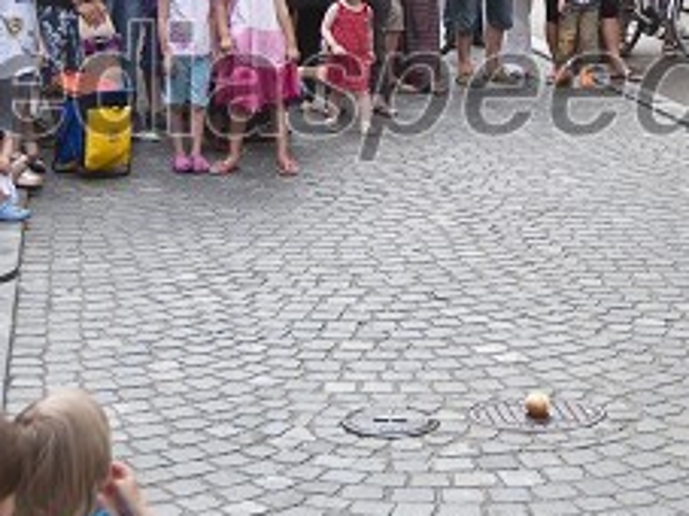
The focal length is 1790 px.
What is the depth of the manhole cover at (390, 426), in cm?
574.2
